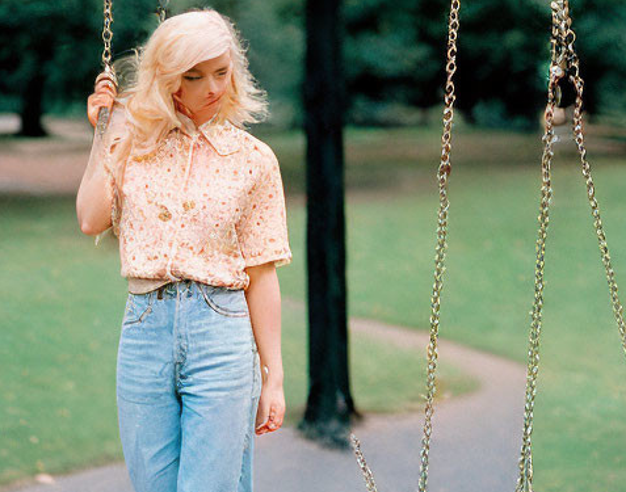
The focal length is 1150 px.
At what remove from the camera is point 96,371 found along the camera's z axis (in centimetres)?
817

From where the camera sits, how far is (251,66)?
1295 centimetres

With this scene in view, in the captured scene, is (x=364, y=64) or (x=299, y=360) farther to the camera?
(x=364, y=64)

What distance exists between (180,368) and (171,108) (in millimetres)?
583

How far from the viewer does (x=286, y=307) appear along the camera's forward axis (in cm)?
963

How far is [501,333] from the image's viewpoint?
904cm

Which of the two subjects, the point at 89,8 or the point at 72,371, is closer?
the point at 72,371

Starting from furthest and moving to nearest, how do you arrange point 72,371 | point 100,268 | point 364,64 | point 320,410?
point 364,64 → point 100,268 → point 72,371 → point 320,410

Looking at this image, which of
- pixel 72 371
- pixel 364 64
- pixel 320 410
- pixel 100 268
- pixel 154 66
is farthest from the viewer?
pixel 364 64

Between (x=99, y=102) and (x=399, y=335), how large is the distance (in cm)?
621

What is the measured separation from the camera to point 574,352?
28.0ft

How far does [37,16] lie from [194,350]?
918cm

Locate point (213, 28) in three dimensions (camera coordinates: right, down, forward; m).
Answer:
(-0.22, -0.48, 2.63)

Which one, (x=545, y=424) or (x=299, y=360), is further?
(x=299, y=360)

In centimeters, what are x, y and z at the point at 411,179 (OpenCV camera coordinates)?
(112, -76, 1316)

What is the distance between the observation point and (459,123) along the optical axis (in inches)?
533

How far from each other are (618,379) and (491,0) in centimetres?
574

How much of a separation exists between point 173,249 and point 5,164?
9.29 m

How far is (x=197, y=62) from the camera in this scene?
2603 mm

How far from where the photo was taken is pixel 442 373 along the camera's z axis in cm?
767

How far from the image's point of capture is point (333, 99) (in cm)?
580

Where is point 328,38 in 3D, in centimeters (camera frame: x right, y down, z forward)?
(8, -102, 580)

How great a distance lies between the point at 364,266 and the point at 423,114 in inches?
151
